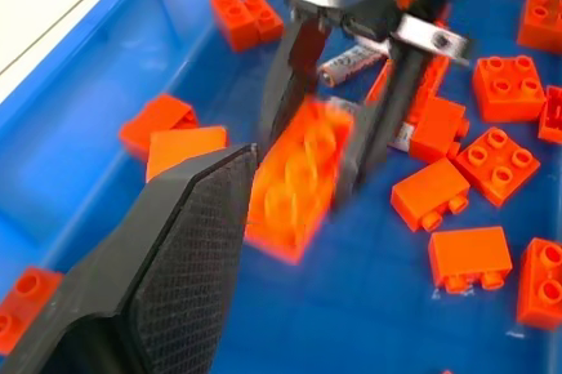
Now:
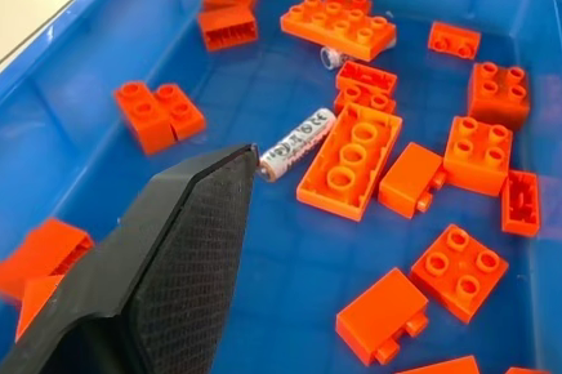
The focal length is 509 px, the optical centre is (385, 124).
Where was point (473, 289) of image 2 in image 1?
[507, 178]
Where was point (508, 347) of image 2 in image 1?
[534, 225]
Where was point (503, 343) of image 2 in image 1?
[529, 225]
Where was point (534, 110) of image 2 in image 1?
out of view
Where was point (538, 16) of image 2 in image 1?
out of view
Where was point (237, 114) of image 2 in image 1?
hidden
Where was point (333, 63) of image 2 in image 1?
out of view
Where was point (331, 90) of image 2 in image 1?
hidden
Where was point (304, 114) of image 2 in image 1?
hidden
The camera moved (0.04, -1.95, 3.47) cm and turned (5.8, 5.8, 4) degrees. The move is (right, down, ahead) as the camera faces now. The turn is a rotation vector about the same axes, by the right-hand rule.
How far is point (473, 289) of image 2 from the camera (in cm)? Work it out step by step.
Match in image 1: (507, 178)
Lens distortion: small
With the camera's turn undone = (507, 178) rotated by (-5.8, -5.8, -4) degrees = (460, 222)
Shift in y = 222 − 289 = -67 px
Pixels from centre = 222 − 124 = 98 px
Depth = (focal length × move down − pixels from centre × move ahead) / shift = (509 × (-1.95) − 98 × 3.47) / (-67) = (-992.55 − 340.06) / (-67) = -1332.61 / (-67) = 19.9 cm
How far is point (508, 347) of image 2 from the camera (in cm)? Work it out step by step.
Match in image 1: (534, 225)
Lens distortion: small
With the camera's turn undone = (534, 225) rotated by (-5.8, -5.8, -4) degrees = (491, 268)
Shift in y = 268 − 347 = -79 px
Pixels from centre = 268 − 124 = 144 px
Depth = (focal length × move down − pixels from centre × move ahead) / shift = (509 × (-1.95) − 144 × 3.47) / (-79) = (-992.55 − 499.68) / (-79) = -1492.23 / (-79) = 18.9 cm
